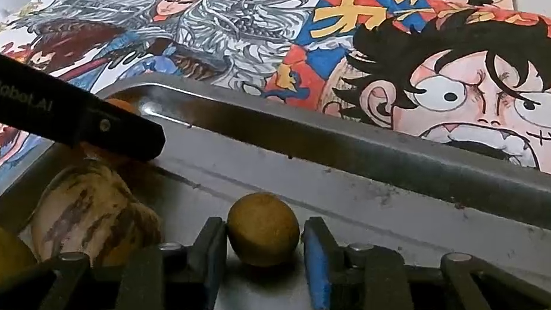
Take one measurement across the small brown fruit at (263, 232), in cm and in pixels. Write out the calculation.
Physical size ~ 2.7 cm
Opposite edges: (260, 193), (266, 266)
Apparent size = sqrt((266 - 260)**2 + (266 - 193)**2) = 73 px
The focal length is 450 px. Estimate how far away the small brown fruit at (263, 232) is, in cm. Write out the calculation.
Depth = focal length * physical size / apparent size = 450 * 2.7 / 73 = 16.6 cm
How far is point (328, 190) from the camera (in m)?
0.192
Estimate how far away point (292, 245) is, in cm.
15.9
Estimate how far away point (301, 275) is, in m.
0.164
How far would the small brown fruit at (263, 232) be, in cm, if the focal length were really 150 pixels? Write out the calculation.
Depth = focal length * physical size / apparent size = 150 * 2.7 / 73 = 5.5 cm
